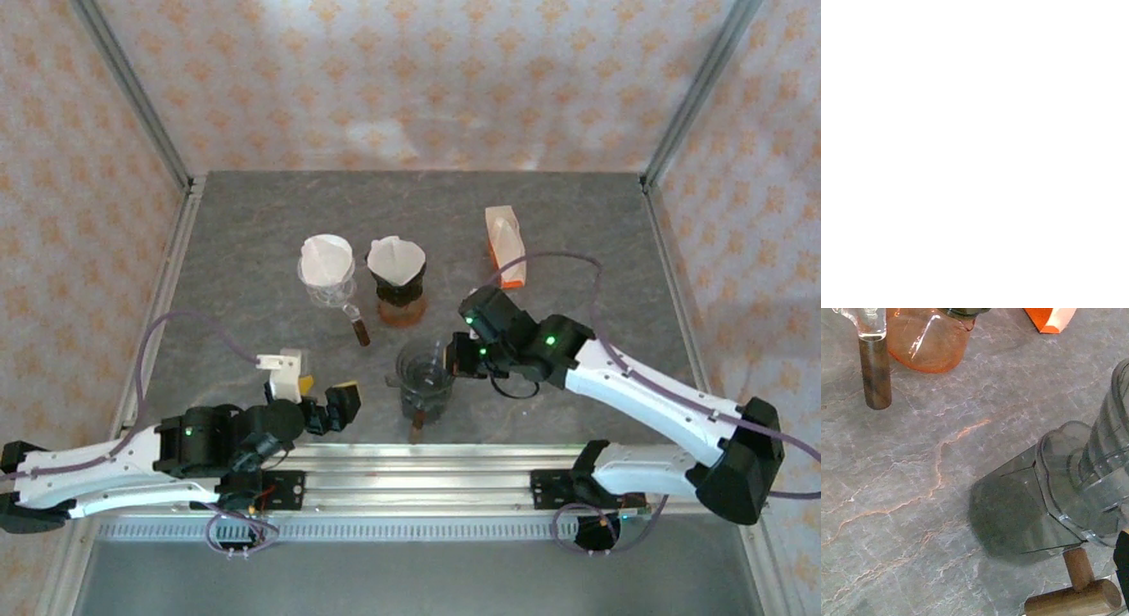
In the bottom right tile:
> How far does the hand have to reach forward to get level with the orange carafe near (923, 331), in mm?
Something like 252 millimeters.
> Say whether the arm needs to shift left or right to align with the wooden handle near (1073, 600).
Easy: right.
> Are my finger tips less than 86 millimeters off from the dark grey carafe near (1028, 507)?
No.
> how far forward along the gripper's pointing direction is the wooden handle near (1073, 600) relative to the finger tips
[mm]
That'd be 74 millimeters.
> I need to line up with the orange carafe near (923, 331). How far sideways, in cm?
3.9 centimeters to the left to line up with the orange carafe near (923, 331).
